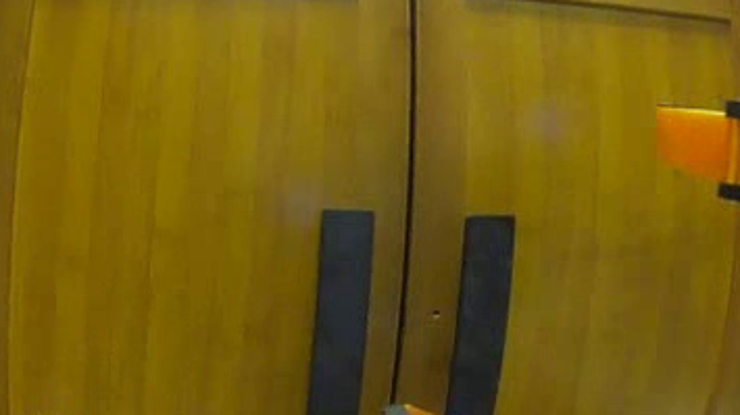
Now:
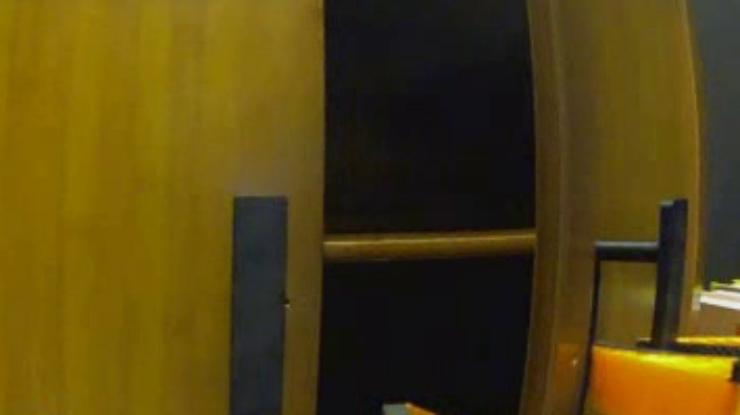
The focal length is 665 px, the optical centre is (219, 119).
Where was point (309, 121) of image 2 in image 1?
[394, 139]
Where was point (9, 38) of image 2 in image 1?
[103, 50]
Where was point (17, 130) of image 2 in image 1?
[109, 139]
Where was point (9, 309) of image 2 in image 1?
[92, 314]
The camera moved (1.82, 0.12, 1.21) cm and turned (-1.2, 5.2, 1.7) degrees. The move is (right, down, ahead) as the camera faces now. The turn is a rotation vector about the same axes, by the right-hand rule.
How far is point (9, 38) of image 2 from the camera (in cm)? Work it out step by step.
Same point in image 1: (103, 50)
Lens distortion: too large to triangulate
Depth ≈ 40.9 cm
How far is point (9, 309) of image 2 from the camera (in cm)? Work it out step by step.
Same point in image 1: (92, 314)
Lens distortion: too large to triangulate
Depth ≈ 39.7 cm
